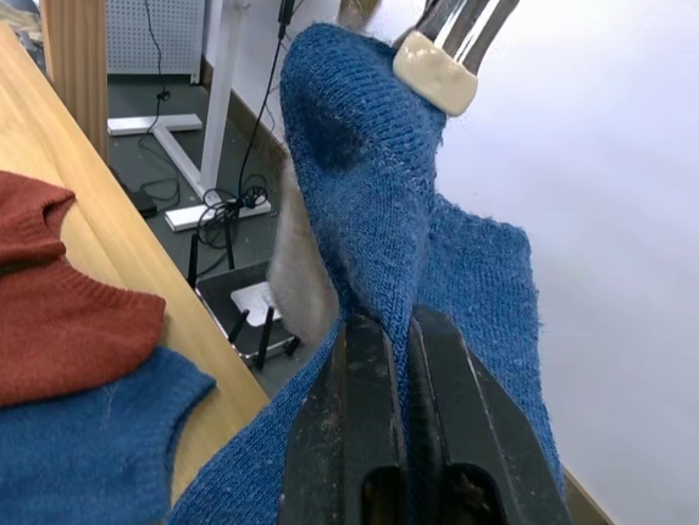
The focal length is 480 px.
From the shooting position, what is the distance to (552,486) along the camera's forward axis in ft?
0.193

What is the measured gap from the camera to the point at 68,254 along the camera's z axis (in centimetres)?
28.3

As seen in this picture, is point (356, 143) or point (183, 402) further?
point (183, 402)

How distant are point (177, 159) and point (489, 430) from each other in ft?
4.783

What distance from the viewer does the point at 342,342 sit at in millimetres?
78

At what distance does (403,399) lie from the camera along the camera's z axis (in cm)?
7.7

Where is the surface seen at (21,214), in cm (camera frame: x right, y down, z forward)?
(-19.9, -2.9, 28.6)

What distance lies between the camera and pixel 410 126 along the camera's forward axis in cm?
11.1

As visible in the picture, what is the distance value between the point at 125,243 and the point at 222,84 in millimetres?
958

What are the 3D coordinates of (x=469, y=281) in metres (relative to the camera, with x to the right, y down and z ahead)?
(0.031, 0.005, 0.124)

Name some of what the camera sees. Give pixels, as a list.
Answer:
- cream-tipped clip (438, 75)

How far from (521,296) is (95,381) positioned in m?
0.200

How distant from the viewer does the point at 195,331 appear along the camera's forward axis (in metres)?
0.273

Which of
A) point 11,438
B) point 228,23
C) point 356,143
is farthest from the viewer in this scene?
point 228,23

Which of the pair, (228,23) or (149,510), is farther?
(228,23)

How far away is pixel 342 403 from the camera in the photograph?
0.220ft

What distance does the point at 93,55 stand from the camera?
0.433 meters

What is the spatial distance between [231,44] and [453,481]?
1.180 meters
